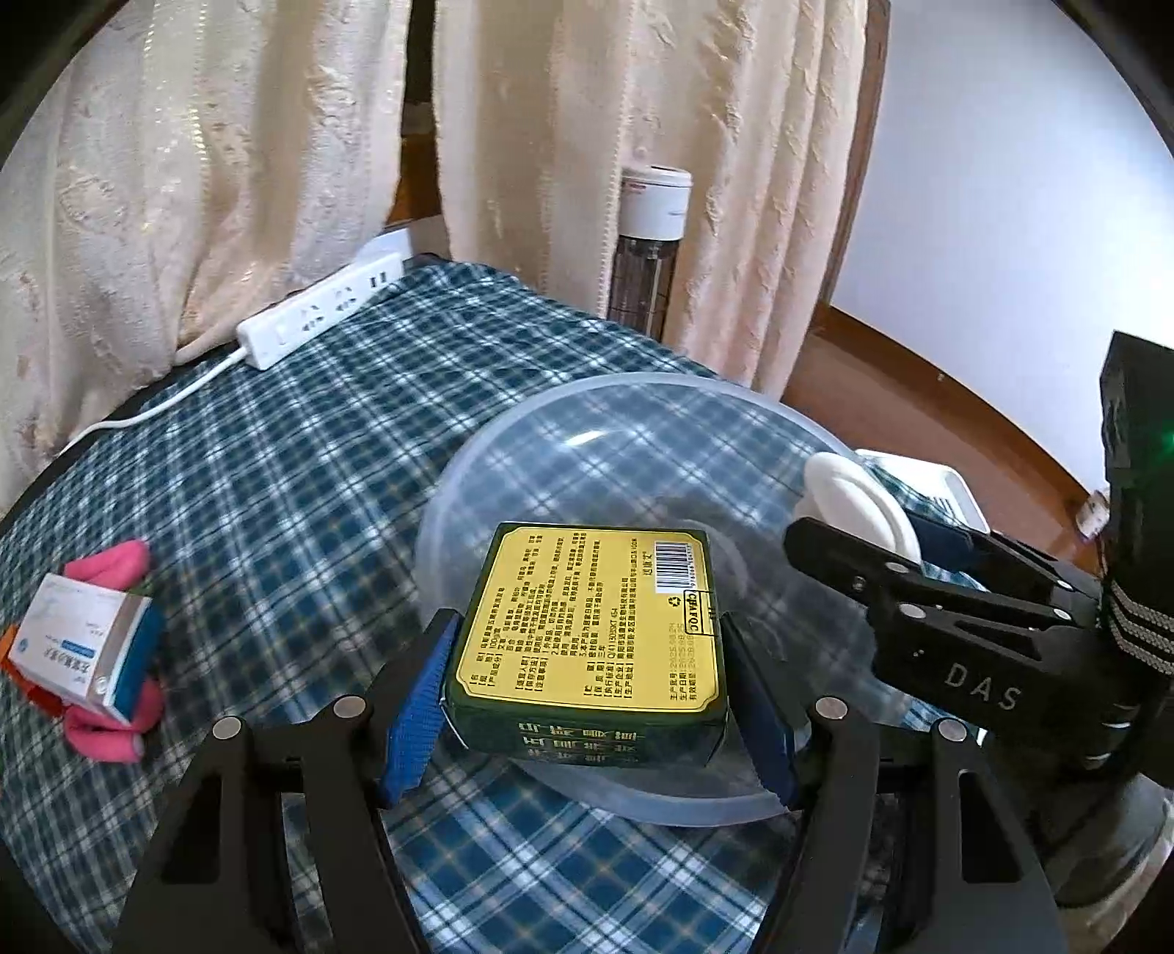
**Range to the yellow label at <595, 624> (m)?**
That's 0.106 m.

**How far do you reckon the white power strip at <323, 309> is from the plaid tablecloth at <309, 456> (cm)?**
19.3 cm or so.

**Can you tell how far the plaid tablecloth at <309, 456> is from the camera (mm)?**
That's 240 mm.

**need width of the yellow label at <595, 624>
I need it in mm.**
Approximately 59 mm.

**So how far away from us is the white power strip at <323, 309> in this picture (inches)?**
Approximately 13.4 in.

